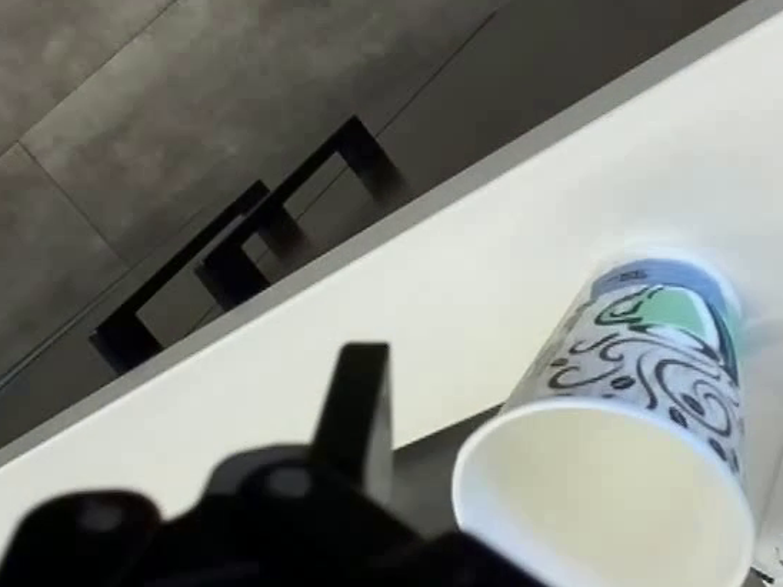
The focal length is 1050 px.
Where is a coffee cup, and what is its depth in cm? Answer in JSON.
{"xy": [636, 433], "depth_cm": 29.4}
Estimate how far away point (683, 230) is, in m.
0.368
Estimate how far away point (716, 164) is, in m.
0.352
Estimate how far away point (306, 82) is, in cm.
134.4
